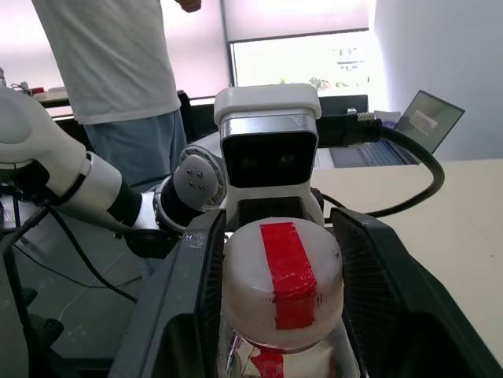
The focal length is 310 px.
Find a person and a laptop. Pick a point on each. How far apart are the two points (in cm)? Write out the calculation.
Person: pixel (118, 70), depth ~ 93.6 cm
Laptop: pixel (424, 118), depth ~ 107.6 cm
Difference across the image ~ 103.2 cm
Depth difference = 107.6 - 93.6 = 14.0 cm
Distance = sqrt(difference across the image**2 + depth difference**2) = sqrt(103.2**2 + 14.0**2) = 104.1 cm
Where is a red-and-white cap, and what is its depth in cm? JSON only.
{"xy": [281, 291], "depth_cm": 7.9}
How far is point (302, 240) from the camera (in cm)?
9.3
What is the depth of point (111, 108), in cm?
94.4
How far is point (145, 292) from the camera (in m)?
0.064
